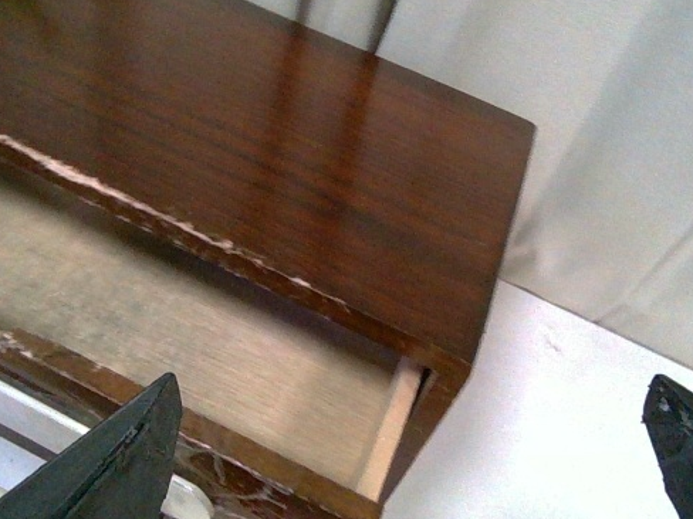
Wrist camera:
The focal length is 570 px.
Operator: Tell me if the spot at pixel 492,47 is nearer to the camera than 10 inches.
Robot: Nope
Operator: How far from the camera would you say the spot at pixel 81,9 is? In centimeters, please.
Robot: It's roughly 37.2 centimeters from the lens.
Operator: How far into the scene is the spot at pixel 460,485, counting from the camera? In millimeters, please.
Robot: Roughly 429 millimeters from the viewpoint.
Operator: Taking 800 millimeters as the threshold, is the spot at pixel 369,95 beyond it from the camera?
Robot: Nope
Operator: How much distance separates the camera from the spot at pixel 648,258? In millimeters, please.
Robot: Roughly 517 millimeters from the viewpoint.
